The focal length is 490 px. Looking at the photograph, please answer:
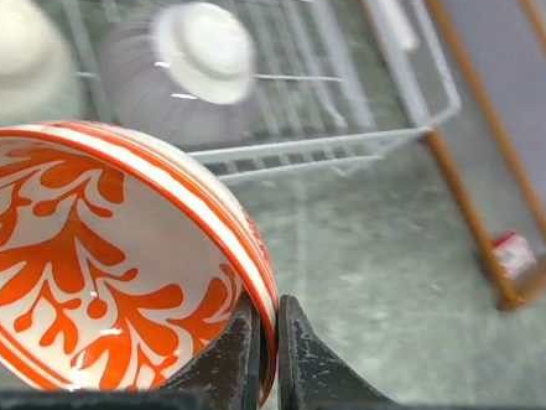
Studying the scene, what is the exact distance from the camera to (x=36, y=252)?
168 mm

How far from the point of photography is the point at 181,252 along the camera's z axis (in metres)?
0.16

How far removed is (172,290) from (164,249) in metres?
0.02

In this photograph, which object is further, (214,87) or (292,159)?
(292,159)

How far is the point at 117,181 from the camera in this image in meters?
0.16

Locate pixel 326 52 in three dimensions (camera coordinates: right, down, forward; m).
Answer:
(0.059, -0.166, 0.545)

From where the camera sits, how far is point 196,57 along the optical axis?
0.29 meters

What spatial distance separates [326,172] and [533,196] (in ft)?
1.21

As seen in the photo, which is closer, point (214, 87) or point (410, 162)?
point (214, 87)

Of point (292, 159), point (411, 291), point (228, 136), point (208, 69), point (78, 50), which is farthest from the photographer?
point (411, 291)

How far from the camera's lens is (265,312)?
0.12 metres

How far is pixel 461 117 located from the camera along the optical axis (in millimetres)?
669

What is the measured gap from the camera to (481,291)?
0.55m

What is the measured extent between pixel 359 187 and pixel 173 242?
1.159 ft

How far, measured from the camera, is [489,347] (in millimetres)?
523

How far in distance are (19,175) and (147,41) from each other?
16.6 cm

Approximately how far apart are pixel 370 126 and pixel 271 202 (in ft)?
0.60

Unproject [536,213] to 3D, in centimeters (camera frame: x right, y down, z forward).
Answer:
(36.7, 1.2, 66.7)

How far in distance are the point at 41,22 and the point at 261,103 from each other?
243mm

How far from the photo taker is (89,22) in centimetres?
37.8

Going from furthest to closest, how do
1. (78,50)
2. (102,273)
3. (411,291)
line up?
(411,291), (78,50), (102,273)

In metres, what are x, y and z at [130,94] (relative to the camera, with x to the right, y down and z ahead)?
(-0.085, -0.065, 0.294)

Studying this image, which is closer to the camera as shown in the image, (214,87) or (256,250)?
(256,250)
